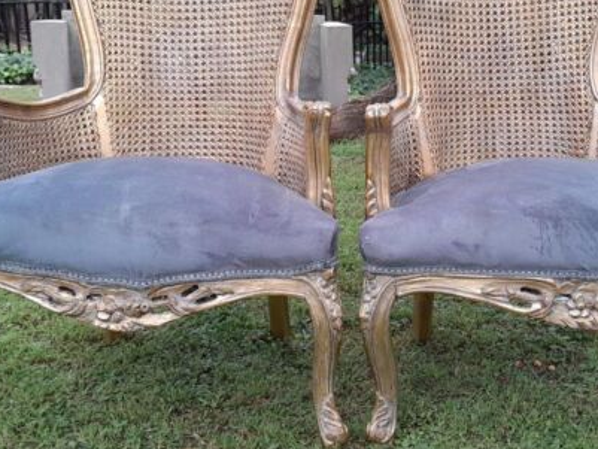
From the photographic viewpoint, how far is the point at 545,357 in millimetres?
2168

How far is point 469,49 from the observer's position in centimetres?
223

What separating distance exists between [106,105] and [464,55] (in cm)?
110

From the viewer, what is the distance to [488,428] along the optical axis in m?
1.80

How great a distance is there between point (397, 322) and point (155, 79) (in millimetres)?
1086

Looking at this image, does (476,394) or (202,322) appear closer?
(476,394)

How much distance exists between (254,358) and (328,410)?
52 centimetres

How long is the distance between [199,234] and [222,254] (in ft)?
0.20

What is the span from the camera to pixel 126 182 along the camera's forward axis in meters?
1.62

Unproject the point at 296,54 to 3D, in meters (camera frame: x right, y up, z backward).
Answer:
(-0.01, 0.49, -2.13)

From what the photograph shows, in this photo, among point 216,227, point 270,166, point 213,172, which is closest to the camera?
point 216,227

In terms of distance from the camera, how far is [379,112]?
1.72 metres

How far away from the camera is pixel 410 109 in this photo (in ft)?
6.81

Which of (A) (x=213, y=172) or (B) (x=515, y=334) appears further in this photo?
(B) (x=515, y=334)

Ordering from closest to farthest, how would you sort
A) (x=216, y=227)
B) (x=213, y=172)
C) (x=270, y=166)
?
1. (x=216, y=227)
2. (x=213, y=172)
3. (x=270, y=166)

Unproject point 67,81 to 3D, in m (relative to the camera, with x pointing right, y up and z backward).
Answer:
(-0.94, 0.59, -3.09)

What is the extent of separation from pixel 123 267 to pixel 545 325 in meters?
1.46

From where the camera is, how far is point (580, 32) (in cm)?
219

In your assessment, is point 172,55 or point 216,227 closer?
point 216,227

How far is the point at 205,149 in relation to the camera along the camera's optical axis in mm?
2264

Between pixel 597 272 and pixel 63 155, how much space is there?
1.48 metres

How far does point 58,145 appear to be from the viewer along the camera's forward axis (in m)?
2.13

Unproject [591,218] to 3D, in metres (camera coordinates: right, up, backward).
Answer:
(0.59, 0.01, -1.45)
